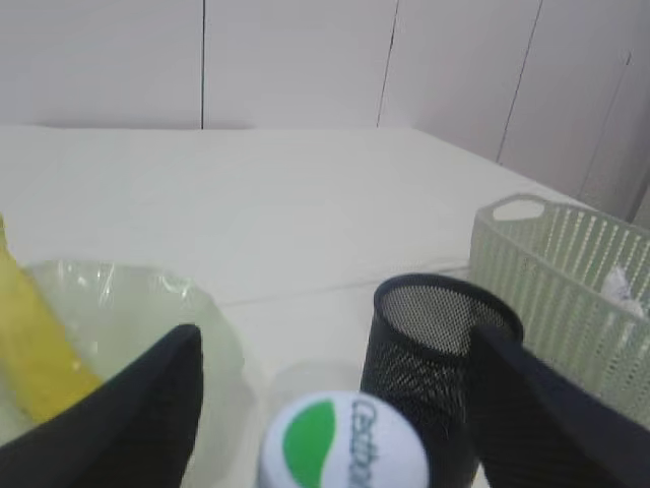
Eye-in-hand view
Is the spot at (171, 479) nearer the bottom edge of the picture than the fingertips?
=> yes
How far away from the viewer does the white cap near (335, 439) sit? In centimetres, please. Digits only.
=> 8.9
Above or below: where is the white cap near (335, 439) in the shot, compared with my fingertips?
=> below
